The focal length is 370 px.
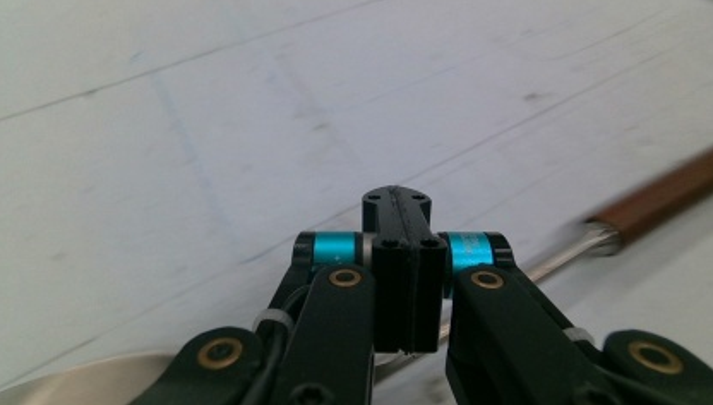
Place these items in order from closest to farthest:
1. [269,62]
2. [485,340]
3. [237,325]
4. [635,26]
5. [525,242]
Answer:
[485,340] → [237,325] → [525,242] → [269,62] → [635,26]

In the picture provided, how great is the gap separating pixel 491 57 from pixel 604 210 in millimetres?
108

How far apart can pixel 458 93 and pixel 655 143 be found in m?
0.102

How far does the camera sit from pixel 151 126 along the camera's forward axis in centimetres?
18.3

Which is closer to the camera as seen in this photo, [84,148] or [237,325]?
[237,325]

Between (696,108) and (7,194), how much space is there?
34.3 centimetres

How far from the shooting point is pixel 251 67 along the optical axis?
207 mm

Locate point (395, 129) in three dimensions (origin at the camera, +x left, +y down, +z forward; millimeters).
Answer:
(-19, -37, 187)

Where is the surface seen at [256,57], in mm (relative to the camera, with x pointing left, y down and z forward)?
(57, -83, 211)

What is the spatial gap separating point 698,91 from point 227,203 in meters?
0.261

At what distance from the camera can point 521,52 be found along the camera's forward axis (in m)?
0.221

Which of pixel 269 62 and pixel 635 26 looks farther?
pixel 635 26

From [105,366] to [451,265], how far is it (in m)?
0.112

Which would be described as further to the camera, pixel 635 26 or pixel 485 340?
pixel 635 26

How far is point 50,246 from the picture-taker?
15.0 centimetres

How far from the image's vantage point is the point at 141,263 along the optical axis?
14.7 centimetres

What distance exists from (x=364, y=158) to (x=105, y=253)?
0.116 m

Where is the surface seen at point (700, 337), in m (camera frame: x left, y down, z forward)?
(-0.129, 0.051, 0.139)

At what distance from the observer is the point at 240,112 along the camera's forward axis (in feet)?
0.621

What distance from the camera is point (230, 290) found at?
0.143 meters

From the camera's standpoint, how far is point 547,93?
203 mm

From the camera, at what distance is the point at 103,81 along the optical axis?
0.648ft

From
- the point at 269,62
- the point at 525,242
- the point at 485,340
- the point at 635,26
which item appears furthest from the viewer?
the point at 635,26
